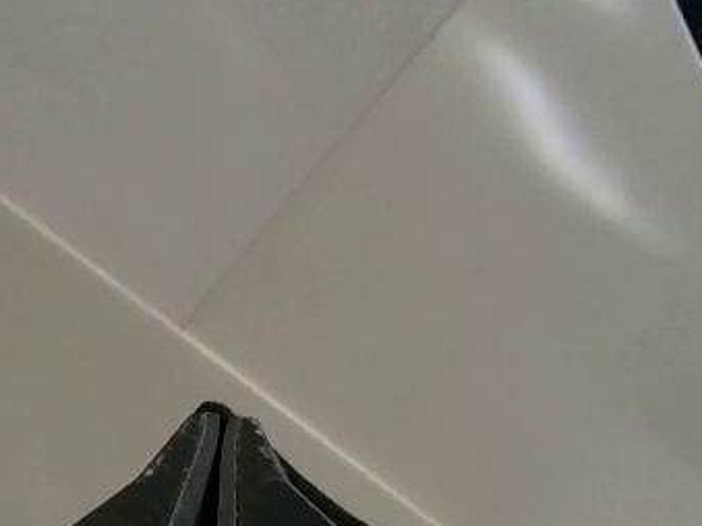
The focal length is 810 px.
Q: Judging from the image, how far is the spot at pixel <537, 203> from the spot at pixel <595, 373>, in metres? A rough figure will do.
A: 0.28 metres
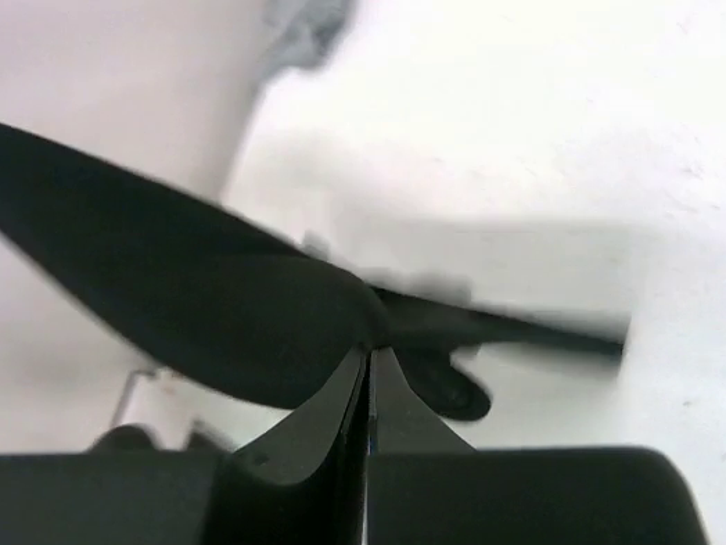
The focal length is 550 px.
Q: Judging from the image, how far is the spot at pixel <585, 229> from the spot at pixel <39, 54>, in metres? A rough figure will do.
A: 0.68 metres
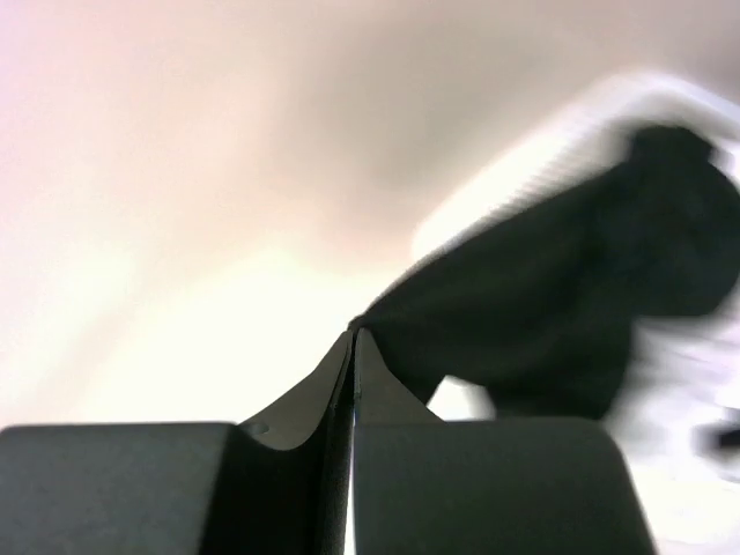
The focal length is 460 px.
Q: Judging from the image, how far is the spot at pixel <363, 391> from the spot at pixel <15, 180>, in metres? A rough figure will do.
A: 0.36 metres
